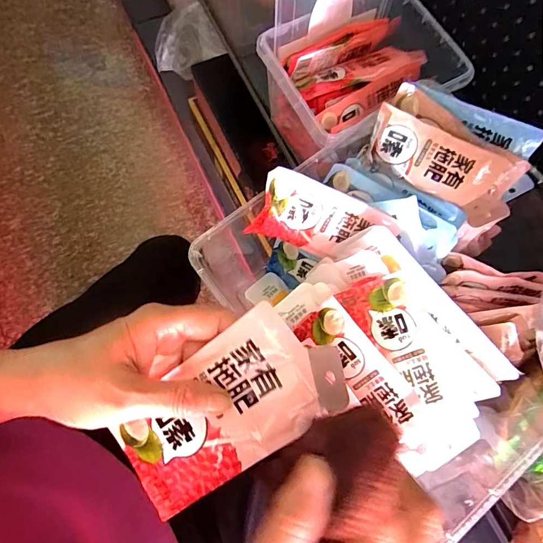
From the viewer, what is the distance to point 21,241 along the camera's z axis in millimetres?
1005

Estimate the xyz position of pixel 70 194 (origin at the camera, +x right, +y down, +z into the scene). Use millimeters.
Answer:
(-559, -214, 1063)

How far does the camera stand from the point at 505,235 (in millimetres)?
577

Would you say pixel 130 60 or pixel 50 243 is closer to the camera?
pixel 50 243

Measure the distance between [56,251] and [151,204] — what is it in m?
0.275

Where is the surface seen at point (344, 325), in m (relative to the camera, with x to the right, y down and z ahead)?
(0.062, 0.047, 0.331)

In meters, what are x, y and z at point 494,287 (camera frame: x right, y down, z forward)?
(0.229, 0.017, 0.398)

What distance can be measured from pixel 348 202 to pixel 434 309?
12.8 centimetres

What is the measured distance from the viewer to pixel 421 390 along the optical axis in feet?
1.108

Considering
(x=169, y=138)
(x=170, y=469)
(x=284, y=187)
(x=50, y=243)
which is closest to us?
(x=170, y=469)

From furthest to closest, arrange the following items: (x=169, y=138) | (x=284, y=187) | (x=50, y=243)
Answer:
(x=169, y=138) → (x=50, y=243) → (x=284, y=187)

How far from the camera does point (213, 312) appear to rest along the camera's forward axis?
0.230 metres

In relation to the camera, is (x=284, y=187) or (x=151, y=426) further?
(x=284, y=187)

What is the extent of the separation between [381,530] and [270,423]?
0.269 feet

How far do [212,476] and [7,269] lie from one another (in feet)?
3.244

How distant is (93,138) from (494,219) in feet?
3.548

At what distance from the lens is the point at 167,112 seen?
1148 millimetres

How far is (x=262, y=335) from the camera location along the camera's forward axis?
0.226 metres

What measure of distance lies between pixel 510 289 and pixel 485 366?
0.092 meters

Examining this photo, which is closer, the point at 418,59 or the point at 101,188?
the point at 418,59

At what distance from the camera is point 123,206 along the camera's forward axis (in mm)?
1055

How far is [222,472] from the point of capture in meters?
0.232

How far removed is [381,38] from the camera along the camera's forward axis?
0.478 meters
